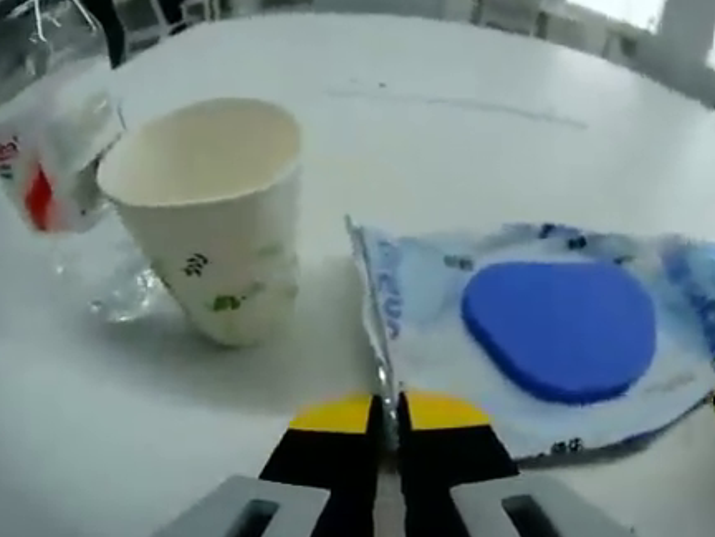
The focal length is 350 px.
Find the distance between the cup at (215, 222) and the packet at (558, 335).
0.138 m

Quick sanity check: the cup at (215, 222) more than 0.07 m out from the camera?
yes

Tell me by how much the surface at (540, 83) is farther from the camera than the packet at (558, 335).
0.274 m

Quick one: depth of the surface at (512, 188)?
0.223 m

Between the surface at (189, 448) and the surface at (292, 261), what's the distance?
0.085 m

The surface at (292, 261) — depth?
0.128 m

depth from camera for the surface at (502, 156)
0.252 m

